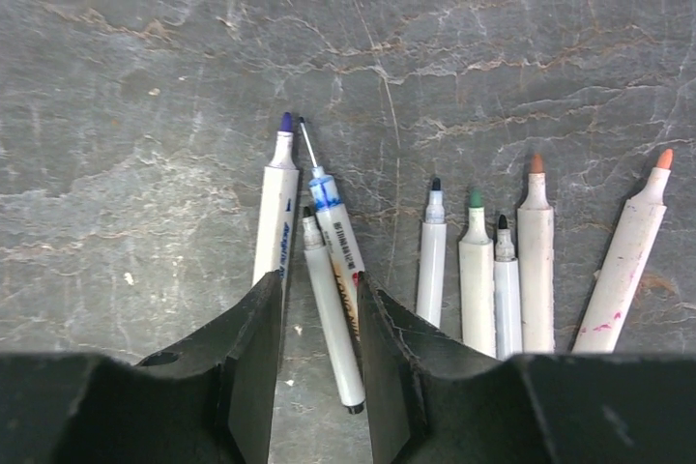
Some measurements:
Operator: Say whether the white marker pen at 333,215 is less than 1.1 cm from the pincer tips. (yes/no)
Robot: no
Operator: The long white marker at 640,221 sideways from the fingers: how far?
Robot: Maybe 12.0 cm to the right.
Operator: Report the distance the long white marker at 640,221 lies ahead of the fingertips along the gripper's heading.
Robot: Roughly 2.0 cm.
